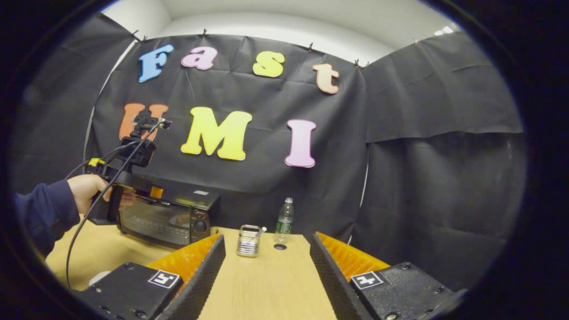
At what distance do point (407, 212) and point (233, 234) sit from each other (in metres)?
0.871

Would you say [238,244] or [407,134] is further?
[407,134]

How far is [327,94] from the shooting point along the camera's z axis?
42.49 inches

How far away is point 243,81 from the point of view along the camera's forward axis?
924 millimetres

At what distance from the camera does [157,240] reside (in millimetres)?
399

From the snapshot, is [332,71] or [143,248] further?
[332,71]

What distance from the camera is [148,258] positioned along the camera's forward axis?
0.306 meters

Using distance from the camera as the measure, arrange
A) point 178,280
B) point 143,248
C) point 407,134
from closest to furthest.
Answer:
point 178,280
point 143,248
point 407,134

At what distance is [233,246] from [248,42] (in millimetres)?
1405

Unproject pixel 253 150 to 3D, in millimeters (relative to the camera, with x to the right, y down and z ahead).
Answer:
(-162, -61, 901)

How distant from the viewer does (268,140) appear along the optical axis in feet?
3.041

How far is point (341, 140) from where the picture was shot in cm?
105.1

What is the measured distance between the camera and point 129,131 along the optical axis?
2.184 feet

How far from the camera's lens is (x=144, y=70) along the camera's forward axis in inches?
26.68

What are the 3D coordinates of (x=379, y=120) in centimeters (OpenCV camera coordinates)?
(63.4, -29.9, 99.4)

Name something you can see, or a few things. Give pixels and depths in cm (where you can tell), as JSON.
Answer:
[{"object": "oven", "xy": [166, 221], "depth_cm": 39.8}, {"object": "wooden table", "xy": [266, 290], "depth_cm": 32.5}, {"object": "dark sleeve", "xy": [49, 211]}, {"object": "holder", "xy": [248, 240], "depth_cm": 52.8}]

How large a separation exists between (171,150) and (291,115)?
70.9cm

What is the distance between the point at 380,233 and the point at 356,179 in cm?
41.3
